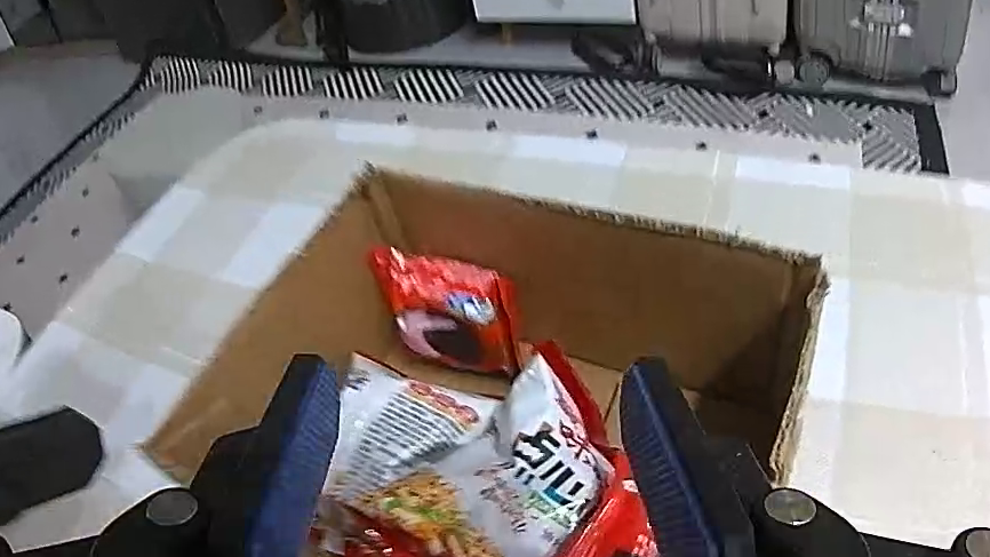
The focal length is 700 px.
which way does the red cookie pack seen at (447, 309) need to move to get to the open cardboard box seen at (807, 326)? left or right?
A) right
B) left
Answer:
A
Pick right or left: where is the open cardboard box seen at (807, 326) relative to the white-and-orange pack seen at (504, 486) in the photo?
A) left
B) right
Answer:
B
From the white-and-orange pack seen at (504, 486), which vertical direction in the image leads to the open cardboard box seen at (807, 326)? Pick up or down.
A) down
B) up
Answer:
B
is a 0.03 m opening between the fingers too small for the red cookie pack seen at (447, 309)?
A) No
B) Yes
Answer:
B
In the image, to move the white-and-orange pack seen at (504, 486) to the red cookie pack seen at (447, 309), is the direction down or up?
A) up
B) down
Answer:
A
